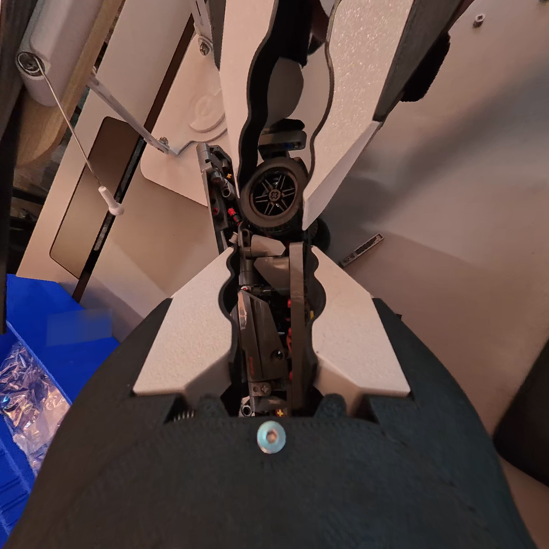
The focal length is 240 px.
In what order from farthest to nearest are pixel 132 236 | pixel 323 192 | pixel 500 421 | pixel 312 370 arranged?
pixel 132 236 > pixel 500 421 > pixel 323 192 > pixel 312 370

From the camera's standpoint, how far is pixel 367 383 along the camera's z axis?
6.3 cm

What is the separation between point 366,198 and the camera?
24.0cm

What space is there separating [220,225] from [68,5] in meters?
0.146

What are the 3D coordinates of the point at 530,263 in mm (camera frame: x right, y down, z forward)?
(208, -9, 194)

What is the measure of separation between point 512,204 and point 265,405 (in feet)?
0.836

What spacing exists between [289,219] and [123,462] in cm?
11.5

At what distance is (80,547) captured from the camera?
3.7cm

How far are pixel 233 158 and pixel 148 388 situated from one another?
11.7 cm

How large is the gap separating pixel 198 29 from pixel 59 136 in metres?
0.235

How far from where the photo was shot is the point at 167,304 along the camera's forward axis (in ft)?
0.294

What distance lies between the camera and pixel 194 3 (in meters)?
0.248

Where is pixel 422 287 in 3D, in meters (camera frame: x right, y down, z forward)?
(0.135, 0.012, 0.217)

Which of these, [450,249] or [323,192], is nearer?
[323,192]

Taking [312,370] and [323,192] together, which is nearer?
[312,370]

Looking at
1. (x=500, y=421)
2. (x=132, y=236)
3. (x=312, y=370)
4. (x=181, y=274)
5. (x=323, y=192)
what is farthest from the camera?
(x=132, y=236)

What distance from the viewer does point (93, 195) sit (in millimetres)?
376

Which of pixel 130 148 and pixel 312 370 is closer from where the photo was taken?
pixel 312 370

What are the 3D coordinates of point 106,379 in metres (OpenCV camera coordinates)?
(-0.046, 0.029, 0.064)

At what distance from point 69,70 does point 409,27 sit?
0.197 metres

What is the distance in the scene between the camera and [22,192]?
1.406 meters

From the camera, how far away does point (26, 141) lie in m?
0.157

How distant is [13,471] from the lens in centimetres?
29.9
